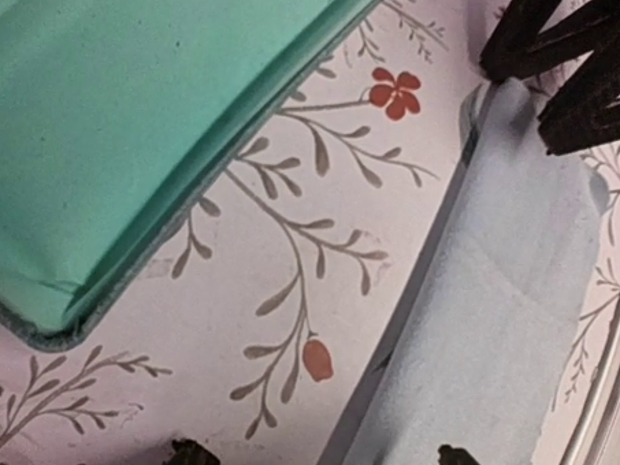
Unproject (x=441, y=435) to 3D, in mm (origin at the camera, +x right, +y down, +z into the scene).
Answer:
(37, 57, 119)

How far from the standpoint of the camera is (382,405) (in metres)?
0.114

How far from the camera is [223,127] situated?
109 millimetres

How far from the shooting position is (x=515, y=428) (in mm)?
128

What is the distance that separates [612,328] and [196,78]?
169 millimetres

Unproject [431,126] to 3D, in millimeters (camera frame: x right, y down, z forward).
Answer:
(36, -31, 133)

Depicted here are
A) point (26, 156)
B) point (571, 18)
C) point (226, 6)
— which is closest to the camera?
point (26, 156)

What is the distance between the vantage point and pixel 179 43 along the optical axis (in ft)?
0.352

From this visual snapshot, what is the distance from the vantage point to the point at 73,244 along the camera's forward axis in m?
0.092

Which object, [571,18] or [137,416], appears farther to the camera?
[571,18]

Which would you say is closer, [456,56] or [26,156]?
[26,156]

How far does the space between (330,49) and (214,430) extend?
0.338 feet

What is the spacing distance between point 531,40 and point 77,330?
15.3cm

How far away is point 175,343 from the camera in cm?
9.9

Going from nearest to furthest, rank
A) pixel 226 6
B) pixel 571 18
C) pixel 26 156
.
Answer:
1. pixel 26 156
2. pixel 226 6
3. pixel 571 18

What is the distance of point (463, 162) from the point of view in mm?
135

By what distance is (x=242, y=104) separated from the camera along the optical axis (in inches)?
4.38

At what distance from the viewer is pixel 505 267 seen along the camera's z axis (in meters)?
0.134

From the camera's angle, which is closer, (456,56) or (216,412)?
(216,412)

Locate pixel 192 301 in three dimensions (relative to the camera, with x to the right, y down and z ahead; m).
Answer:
(-0.026, 0.015, 0.102)

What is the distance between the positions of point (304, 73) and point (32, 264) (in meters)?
0.081

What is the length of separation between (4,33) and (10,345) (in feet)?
0.244

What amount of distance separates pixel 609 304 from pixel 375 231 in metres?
0.107
